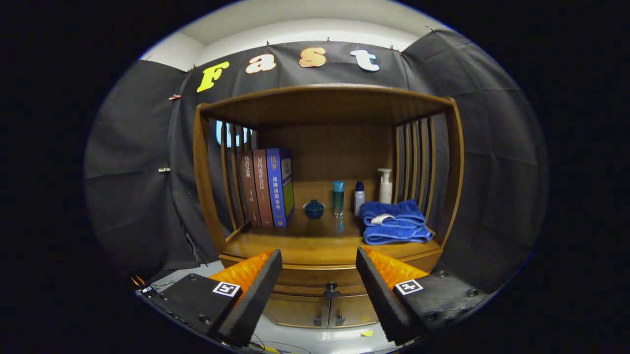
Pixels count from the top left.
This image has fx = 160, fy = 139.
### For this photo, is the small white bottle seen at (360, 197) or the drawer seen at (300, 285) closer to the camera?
The drawer.

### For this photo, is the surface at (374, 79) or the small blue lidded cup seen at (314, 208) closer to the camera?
The small blue lidded cup seen at (314, 208).

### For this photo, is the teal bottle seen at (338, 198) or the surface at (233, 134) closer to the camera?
The surface at (233, 134).

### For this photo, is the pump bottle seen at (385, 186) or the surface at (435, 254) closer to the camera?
The surface at (435, 254).

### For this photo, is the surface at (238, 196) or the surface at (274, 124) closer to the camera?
The surface at (238, 196).

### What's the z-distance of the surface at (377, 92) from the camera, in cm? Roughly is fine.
22 cm.

